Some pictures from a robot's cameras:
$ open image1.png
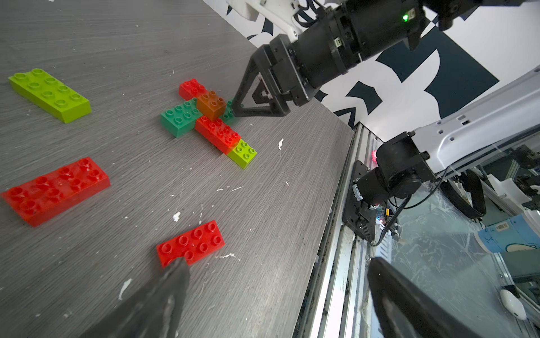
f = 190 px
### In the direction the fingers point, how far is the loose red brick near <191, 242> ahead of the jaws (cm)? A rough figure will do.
Projected onto the approach axis, the distance from the fingertips to the loose red brick near <191, 242> comes to 9 centimeters.

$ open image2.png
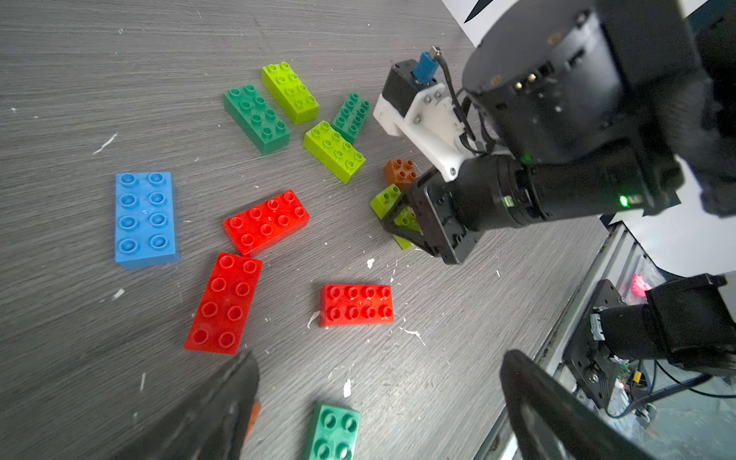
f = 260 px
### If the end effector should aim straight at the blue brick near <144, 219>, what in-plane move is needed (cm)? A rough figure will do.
Aligning the claw with the blue brick near <144, 219> in the gripper frame takes 16 centimeters to the left and 1 centimeter up.

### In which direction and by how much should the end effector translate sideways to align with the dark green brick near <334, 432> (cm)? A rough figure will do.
Centering the tool tip on the dark green brick near <334, 432> calls for a sideways translation of 3 centimeters to the left.

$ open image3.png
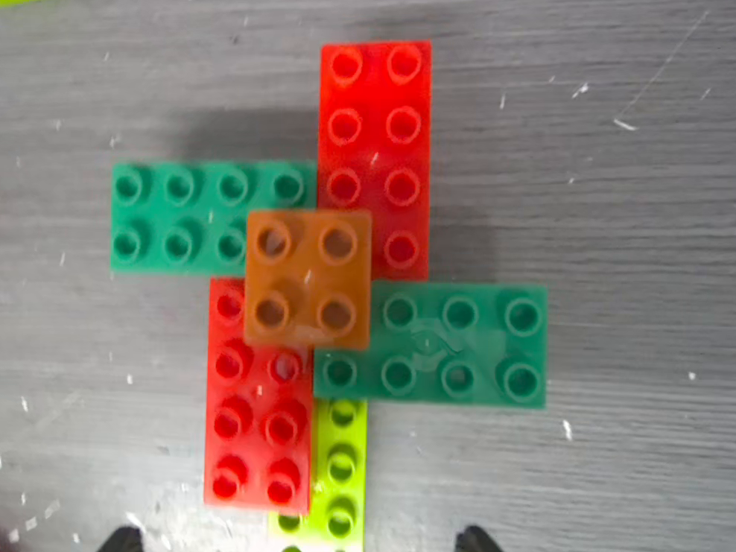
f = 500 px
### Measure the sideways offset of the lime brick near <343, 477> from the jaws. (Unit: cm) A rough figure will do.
In the left-right direction, the lime brick near <343, 477> is displaced from the claw by 1 centimeter to the right.

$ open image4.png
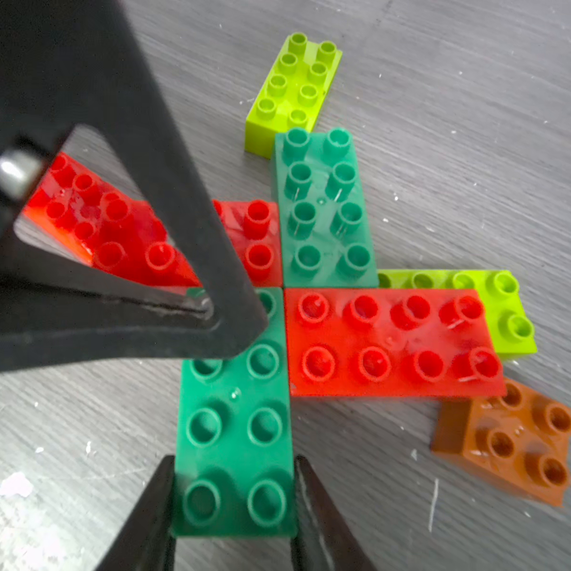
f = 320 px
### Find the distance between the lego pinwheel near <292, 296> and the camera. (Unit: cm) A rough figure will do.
Relative to the camera, the lego pinwheel near <292, 296> sits at a depth of 10 centimeters.

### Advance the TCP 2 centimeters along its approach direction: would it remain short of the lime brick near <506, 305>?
yes

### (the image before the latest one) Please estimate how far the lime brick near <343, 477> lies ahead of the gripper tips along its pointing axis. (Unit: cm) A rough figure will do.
The approach depth from the fingertips to the lime brick near <343, 477> is about 5 centimeters.

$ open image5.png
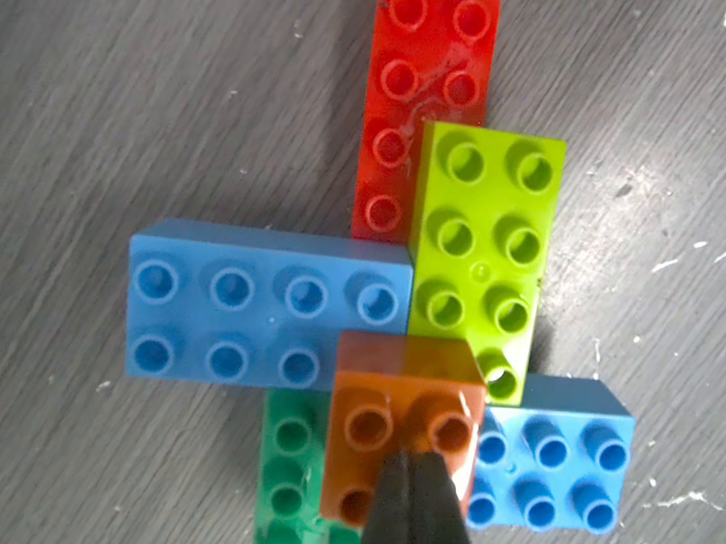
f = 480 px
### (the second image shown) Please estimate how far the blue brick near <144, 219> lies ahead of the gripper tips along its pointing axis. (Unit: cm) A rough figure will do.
Only counting the approach direction, the blue brick near <144, 219> is forward of the fingertip plane by 10 centimeters.

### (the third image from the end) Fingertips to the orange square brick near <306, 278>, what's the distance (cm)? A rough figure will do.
The straight-line distance between the gripper tips and the orange square brick near <306, 278> is 6 centimeters.

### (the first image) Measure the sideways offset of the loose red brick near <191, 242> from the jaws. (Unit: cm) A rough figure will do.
The lateral offset of the loose red brick near <191, 242> from the gripper fingertips is 9 centimeters to the left.

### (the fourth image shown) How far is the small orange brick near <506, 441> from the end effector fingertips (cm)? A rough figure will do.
The small orange brick near <506, 441> sits 9 centimeters from the gripper's fingertips.

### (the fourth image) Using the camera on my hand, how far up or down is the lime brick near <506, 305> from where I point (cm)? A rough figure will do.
The gripper's vertical error to the lime brick near <506, 305>, expressed in its own frame, is 3 centimeters up.

